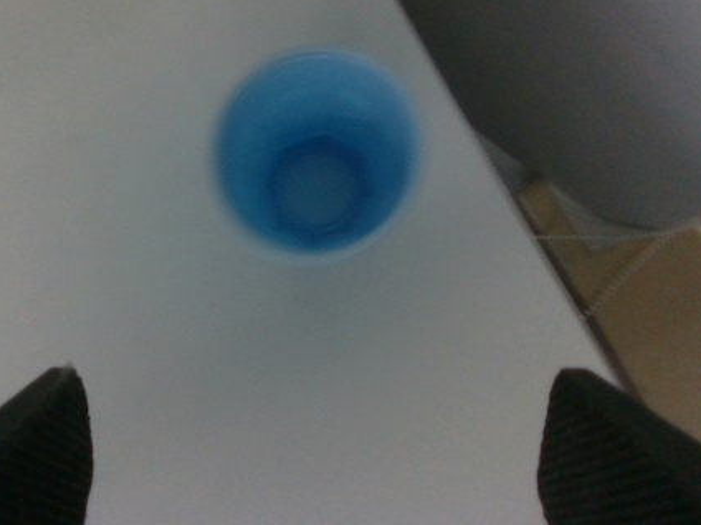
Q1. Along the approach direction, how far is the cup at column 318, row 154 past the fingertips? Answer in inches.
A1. ~8.2 in

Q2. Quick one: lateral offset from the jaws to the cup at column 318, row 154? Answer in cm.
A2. right: 1.2 cm

